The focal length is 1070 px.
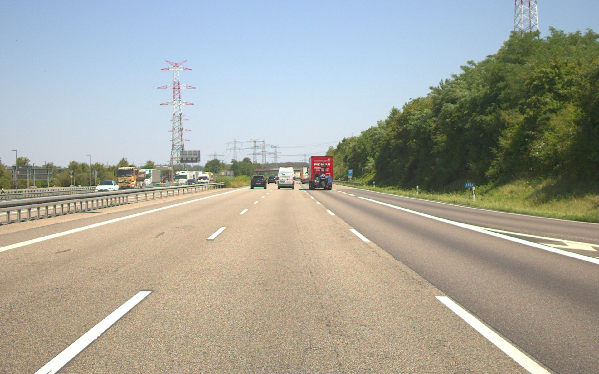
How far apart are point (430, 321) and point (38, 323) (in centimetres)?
414

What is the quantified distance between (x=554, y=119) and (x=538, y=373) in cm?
6033

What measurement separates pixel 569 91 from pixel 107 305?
5743 cm

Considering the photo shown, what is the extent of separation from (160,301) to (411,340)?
393 centimetres

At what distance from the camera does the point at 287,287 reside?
14843 millimetres

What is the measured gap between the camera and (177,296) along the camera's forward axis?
13.5 m

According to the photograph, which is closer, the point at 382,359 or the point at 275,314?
the point at 382,359

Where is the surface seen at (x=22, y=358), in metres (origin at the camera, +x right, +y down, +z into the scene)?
(-2.29, 1.45, 8.88)

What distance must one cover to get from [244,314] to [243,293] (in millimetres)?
2148

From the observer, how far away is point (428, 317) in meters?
11.8

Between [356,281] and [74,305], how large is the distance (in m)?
4.90

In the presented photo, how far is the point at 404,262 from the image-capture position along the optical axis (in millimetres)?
19411

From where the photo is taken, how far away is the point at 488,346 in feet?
32.3

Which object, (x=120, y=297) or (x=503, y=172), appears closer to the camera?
(x=120, y=297)

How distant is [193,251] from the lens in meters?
21.6

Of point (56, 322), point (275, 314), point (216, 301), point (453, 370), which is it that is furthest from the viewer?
point (216, 301)

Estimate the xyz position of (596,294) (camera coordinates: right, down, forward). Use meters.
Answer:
(4.03, 1.49, 14.43)

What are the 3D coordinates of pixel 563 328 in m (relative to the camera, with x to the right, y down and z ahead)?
(2.78, 1.51, 11.17)

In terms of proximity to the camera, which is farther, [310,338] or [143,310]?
[143,310]

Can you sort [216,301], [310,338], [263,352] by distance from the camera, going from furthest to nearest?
[216,301] → [310,338] → [263,352]

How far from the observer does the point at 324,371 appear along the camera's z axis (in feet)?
27.9

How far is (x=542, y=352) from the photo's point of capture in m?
9.49

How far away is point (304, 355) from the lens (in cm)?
930
